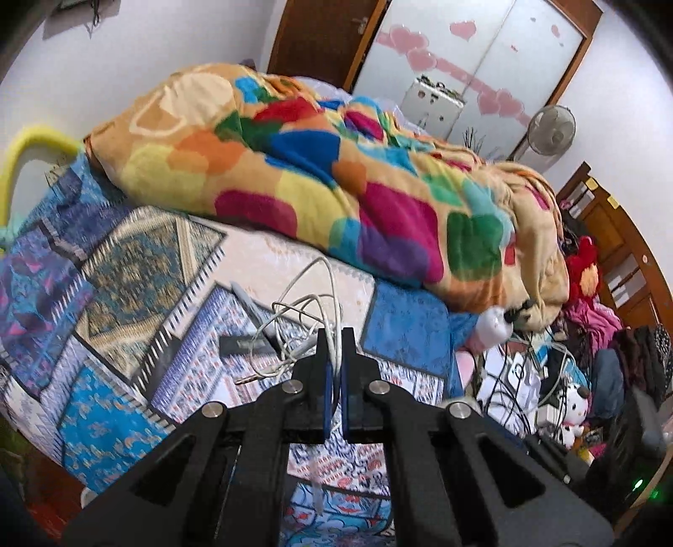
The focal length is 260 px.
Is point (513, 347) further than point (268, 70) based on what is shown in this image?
No

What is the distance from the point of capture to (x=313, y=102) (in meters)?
0.70

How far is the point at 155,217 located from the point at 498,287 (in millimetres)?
646

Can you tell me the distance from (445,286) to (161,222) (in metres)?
0.48

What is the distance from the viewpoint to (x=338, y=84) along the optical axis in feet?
6.60

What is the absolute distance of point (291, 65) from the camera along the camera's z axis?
1926 mm

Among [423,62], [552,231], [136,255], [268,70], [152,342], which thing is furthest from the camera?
[268,70]

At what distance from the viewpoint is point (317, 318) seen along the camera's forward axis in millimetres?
301

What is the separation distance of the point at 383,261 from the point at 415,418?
352mm

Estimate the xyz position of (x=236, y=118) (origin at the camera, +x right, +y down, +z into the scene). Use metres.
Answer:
(-0.217, -0.331, 0.458)

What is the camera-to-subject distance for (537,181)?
2.049 feet

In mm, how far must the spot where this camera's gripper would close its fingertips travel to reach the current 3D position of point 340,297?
213

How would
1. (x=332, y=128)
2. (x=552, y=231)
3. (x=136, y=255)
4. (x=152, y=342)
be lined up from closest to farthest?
(x=152, y=342) < (x=136, y=255) < (x=332, y=128) < (x=552, y=231)

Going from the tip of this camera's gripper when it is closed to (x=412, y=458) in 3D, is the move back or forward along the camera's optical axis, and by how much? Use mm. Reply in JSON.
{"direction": "back", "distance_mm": 81}

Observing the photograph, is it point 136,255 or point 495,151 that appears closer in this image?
point 136,255

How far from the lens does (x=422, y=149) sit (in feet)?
2.62

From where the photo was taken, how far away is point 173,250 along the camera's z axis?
0.31m

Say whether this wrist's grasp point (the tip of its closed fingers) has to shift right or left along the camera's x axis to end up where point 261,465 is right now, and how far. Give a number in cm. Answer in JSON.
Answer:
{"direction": "left", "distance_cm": 1.8}

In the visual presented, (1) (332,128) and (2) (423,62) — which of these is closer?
(1) (332,128)

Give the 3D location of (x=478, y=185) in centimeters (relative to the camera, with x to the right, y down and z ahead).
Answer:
(31.0, -18.9, 48.3)

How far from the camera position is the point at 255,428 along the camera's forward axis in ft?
0.20

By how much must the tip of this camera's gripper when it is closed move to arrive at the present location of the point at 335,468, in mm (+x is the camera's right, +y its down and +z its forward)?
(-2, 175, 87)

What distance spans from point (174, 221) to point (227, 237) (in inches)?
3.74

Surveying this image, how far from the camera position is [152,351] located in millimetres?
227

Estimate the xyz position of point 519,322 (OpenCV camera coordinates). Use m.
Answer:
(0.446, 0.123, 0.507)

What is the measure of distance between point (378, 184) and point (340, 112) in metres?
0.49

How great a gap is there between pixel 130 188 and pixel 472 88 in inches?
85.36
